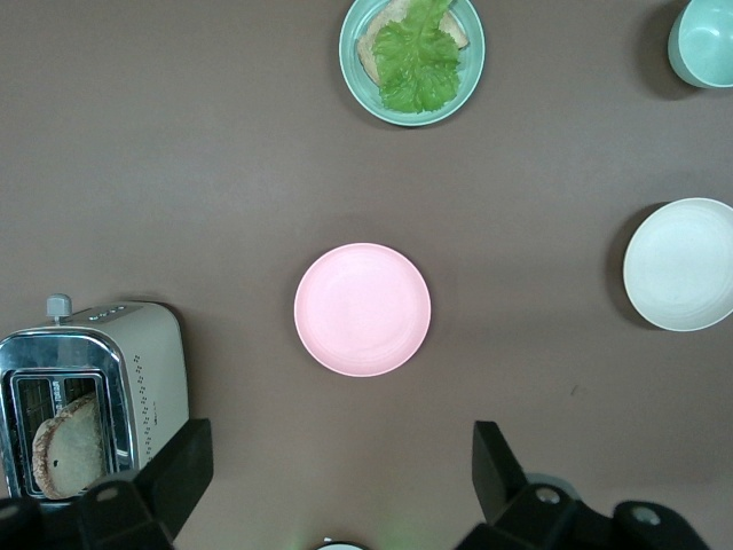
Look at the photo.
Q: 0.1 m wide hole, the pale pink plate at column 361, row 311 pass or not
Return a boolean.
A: False
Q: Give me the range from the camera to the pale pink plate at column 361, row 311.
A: 26.2 in
